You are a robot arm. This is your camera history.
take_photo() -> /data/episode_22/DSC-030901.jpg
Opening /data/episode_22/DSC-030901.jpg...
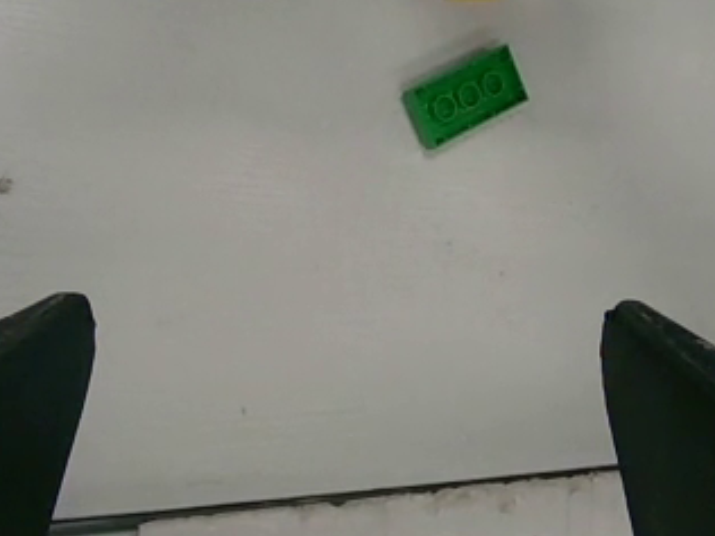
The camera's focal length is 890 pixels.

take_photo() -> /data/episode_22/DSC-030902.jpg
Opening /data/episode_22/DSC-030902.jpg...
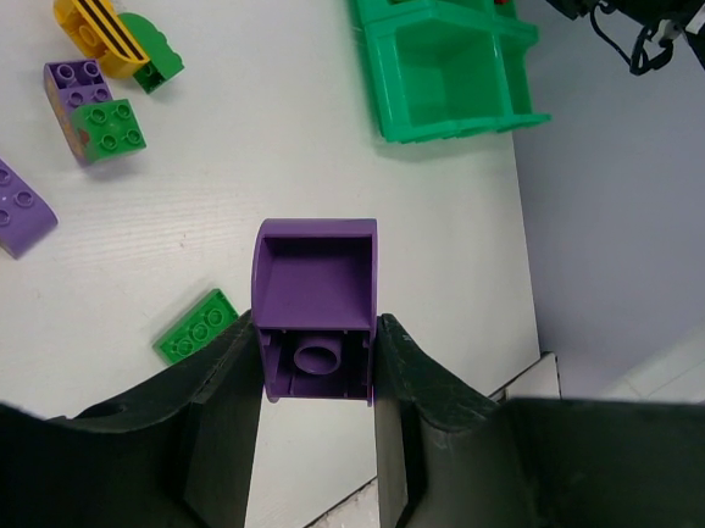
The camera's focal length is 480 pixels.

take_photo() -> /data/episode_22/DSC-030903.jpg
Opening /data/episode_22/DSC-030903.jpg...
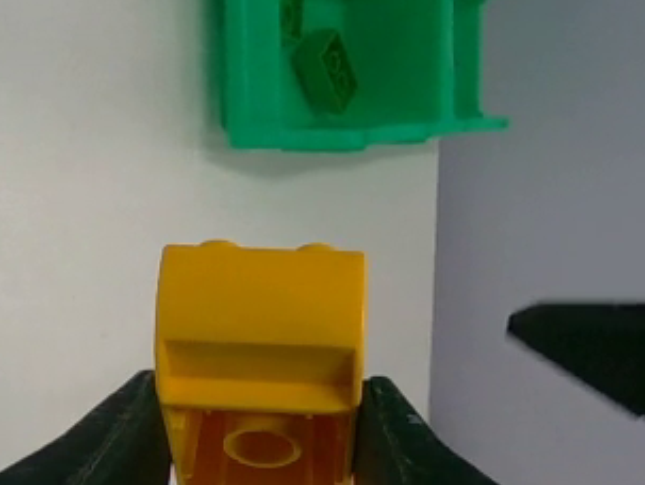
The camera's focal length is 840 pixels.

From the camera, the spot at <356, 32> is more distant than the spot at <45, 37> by 8.8 in.
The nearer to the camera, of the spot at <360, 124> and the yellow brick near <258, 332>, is the yellow brick near <258, 332>.
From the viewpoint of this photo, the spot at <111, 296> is 16.2 in away.
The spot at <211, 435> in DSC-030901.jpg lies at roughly 15.7 in from the camera.
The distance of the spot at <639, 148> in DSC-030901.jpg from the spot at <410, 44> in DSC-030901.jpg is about 6.1 in.
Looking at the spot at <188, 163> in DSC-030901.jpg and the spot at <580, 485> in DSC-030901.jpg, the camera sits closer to the spot at <188, 163> in DSC-030901.jpg.
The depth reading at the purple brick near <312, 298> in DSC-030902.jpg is 5.0 in.
